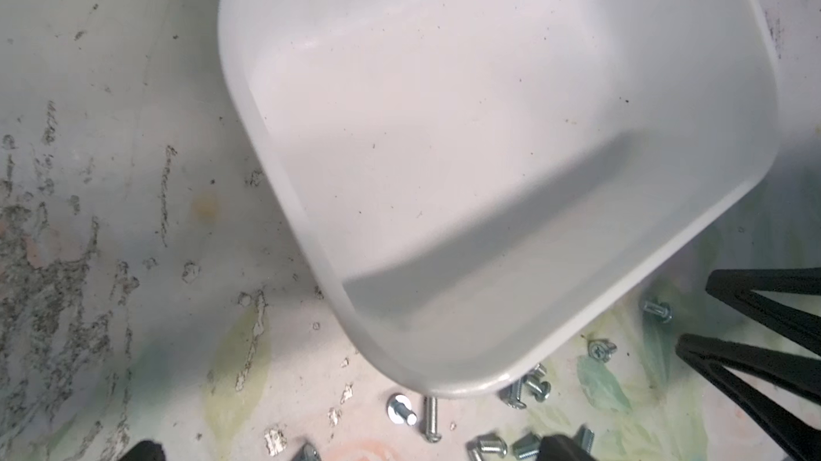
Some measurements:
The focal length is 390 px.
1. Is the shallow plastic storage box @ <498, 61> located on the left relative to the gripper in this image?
no
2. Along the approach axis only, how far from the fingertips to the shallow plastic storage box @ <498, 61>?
16.7 cm or so.
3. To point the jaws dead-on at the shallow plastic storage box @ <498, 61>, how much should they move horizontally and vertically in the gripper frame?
Shift 8.0 cm to the right and 6.3 cm up.
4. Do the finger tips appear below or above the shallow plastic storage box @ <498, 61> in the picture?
In the picture, the finger tips are below the shallow plastic storage box @ <498, 61>.
